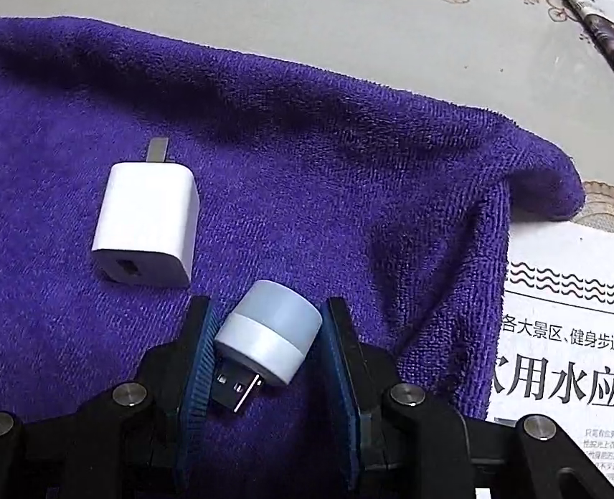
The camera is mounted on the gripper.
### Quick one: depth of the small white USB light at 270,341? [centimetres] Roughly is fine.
Depth: 10 cm.

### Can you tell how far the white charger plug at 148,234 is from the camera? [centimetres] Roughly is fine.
11 cm or so.

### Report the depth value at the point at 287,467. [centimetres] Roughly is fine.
Depth: 11 cm.

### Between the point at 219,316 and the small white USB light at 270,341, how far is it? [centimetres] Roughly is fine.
Around 3 cm, point to point.

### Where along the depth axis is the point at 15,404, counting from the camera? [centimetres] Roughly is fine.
It's roughly 11 cm from the lens.

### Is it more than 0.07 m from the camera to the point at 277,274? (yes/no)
Yes

